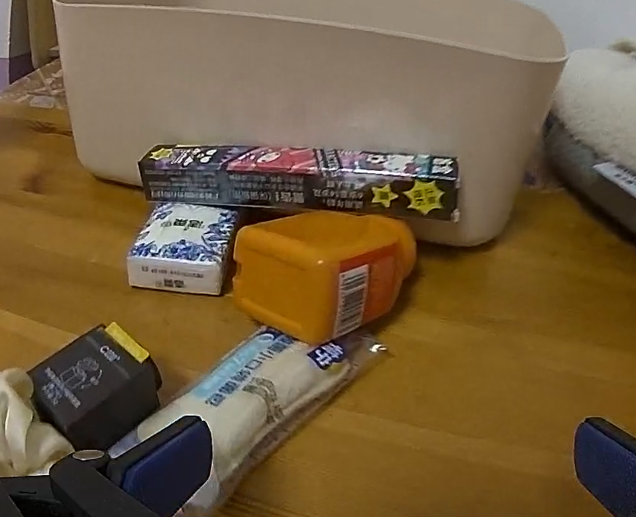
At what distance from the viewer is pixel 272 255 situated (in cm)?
22.1

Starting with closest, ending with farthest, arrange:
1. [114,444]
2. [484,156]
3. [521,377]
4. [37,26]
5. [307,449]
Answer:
[114,444] → [307,449] → [521,377] → [484,156] → [37,26]

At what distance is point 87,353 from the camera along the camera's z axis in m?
0.195

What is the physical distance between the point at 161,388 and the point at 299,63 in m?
0.157

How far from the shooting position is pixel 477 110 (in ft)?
0.830

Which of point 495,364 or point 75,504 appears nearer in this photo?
point 75,504

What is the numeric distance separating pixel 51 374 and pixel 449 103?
0.204m

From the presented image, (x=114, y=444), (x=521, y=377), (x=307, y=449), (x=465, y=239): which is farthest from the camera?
(x=465, y=239)

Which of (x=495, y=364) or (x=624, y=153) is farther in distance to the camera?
(x=624, y=153)

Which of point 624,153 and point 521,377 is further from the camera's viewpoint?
point 624,153

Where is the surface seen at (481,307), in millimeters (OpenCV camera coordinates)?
(83, 25, 280)

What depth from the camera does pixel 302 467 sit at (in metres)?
0.200

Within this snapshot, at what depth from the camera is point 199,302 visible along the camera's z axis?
269mm

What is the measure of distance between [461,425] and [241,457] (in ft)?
0.300

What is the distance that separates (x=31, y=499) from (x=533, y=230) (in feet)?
1.076

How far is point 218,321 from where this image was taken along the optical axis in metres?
0.260

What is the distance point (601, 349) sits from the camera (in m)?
0.260

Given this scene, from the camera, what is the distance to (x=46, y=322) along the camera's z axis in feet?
0.822

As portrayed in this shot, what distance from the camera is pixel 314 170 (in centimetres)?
26.6

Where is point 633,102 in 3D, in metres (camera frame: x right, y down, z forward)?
(0.192, -0.101, 0.306)

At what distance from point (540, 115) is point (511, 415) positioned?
14.7 centimetres

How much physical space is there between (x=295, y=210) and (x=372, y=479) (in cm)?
13.8

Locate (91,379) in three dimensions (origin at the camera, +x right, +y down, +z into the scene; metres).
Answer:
(-0.080, 0.041, 0.185)
